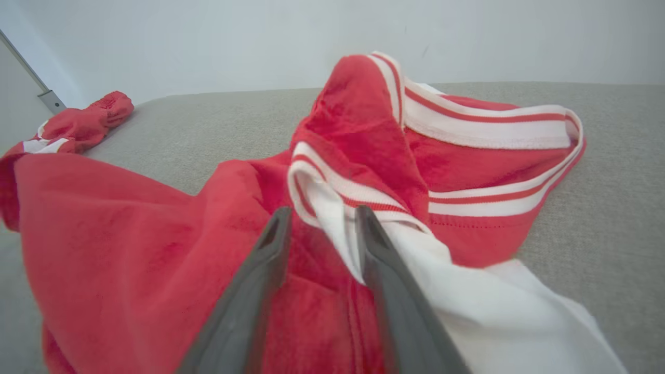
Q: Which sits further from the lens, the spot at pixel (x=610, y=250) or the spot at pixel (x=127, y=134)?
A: the spot at pixel (x=127, y=134)
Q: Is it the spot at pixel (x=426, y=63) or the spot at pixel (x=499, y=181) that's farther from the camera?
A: the spot at pixel (x=426, y=63)
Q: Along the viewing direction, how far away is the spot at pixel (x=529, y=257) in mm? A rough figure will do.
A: 121 millimetres
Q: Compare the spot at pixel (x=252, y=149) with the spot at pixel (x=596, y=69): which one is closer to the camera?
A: the spot at pixel (x=252, y=149)
